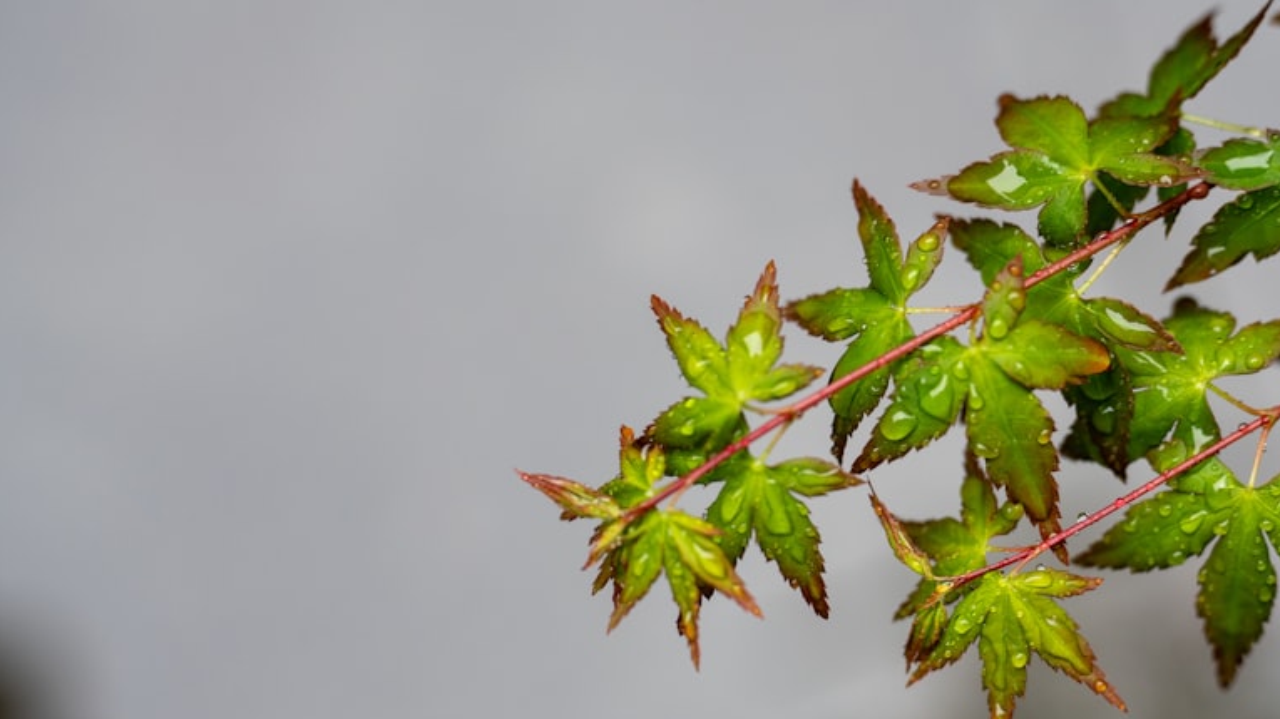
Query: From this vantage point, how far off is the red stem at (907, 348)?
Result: 18.7 centimeters
